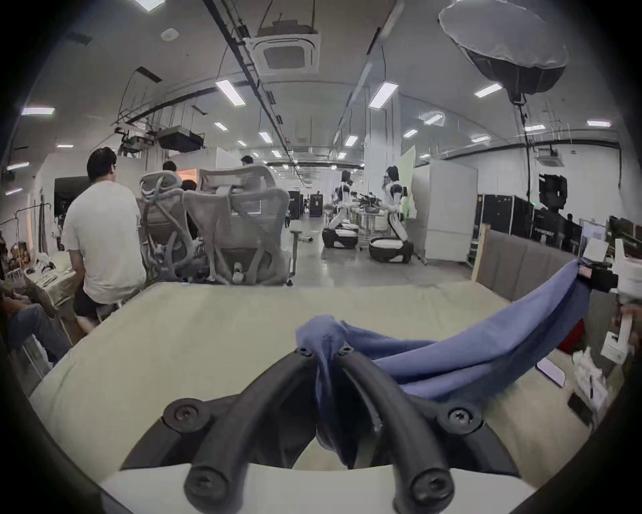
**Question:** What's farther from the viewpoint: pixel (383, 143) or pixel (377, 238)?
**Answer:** pixel (383, 143)

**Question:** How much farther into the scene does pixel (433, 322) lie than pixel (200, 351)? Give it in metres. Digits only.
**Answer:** 0.18

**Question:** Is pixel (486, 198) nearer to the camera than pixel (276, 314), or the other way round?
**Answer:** pixel (276, 314)

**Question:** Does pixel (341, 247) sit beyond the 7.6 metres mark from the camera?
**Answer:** No

